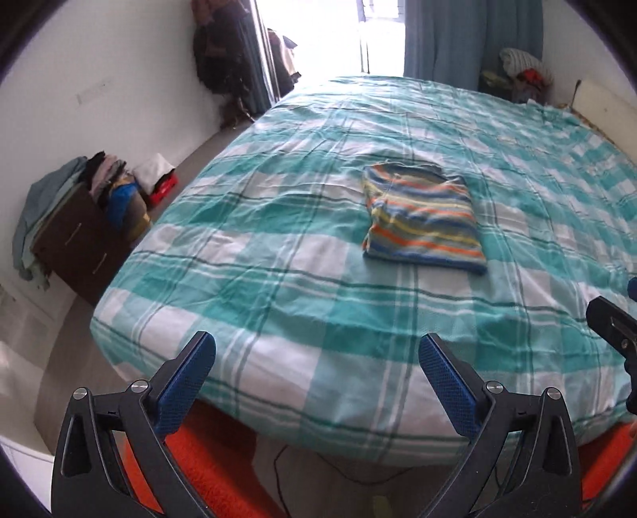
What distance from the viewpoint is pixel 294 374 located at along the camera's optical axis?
230 millimetres

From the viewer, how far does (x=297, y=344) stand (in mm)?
259

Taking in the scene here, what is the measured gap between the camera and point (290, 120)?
2.360ft

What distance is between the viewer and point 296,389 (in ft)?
0.718

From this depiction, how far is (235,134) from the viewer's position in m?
1.952

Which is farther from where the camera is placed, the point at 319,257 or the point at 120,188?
the point at 120,188

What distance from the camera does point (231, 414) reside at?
0.235 meters

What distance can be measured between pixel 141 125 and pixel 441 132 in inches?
75.49

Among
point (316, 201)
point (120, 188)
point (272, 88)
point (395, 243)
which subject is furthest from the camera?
point (272, 88)

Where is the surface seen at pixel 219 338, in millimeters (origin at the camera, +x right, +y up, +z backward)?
(-111, -86, -260)

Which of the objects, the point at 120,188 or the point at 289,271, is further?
the point at 120,188

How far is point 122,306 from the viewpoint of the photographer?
1.042 feet

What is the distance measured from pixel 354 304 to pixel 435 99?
114.1 centimetres

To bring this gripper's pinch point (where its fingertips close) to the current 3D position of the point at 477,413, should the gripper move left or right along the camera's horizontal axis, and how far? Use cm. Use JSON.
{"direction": "right", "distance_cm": 5.5}

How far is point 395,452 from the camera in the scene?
18.3 centimetres

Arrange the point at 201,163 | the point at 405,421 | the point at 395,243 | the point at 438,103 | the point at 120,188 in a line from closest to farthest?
the point at 405,421 < the point at 395,243 < the point at 438,103 < the point at 120,188 < the point at 201,163

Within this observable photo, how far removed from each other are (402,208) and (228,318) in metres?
0.300

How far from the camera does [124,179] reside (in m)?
1.038

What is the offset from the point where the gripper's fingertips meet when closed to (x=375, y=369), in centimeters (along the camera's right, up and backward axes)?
(6.2, -7.3, -9.9)

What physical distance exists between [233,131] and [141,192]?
1.114m

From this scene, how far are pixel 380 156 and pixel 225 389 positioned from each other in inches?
20.55

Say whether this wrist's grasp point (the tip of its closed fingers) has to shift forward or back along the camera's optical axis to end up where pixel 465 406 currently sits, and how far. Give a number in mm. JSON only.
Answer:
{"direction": "back", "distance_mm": 66}

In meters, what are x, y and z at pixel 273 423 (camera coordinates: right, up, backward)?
(-0.044, -0.168, -0.218)

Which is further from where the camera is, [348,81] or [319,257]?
[348,81]

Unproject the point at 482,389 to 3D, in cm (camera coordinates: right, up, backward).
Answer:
(6.0, -4.5, -6.5)

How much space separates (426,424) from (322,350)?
0.449ft

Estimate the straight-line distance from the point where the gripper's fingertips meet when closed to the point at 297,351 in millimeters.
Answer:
137
